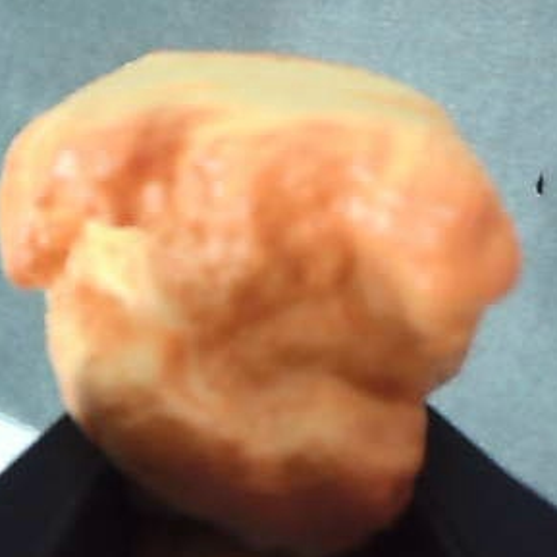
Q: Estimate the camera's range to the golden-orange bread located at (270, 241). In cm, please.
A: Looks like 7.3 cm.
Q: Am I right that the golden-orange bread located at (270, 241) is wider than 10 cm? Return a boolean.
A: False
